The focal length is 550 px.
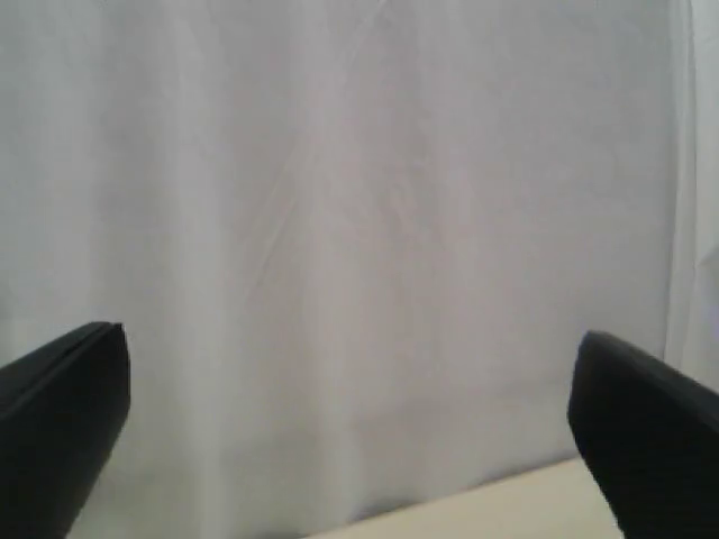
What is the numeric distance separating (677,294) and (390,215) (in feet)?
1.784

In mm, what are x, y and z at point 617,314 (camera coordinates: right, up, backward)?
(395, -107, -849)

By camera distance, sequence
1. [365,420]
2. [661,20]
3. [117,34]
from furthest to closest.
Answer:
[661,20] > [365,420] > [117,34]

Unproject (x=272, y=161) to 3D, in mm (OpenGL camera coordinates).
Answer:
(-92, 90, -597)

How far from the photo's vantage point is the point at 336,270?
63.8cm

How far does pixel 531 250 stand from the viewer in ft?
2.507

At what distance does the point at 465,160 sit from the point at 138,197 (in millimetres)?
389

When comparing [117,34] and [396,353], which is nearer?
[117,34]

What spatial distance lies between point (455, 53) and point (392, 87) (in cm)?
9.9

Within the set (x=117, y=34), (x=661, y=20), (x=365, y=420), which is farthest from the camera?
(x=661, y=20)

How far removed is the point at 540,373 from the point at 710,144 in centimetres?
42.8

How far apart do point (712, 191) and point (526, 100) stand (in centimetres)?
35.2

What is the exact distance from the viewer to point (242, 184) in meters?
0.585

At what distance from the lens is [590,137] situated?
2.582ft

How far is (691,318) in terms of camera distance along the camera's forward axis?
2.949 feet

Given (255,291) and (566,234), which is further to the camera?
(566,234)

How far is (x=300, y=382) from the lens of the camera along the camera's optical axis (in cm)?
63.3

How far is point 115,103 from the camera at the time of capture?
53.0 centimetres

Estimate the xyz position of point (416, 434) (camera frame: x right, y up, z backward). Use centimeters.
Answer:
(7.4, -24.1, -70.5)

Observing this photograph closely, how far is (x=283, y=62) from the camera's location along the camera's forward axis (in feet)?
1.947

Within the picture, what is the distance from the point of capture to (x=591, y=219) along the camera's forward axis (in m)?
0.806

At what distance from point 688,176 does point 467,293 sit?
1.384ft

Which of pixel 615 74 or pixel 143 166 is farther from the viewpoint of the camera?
pixel 615 74
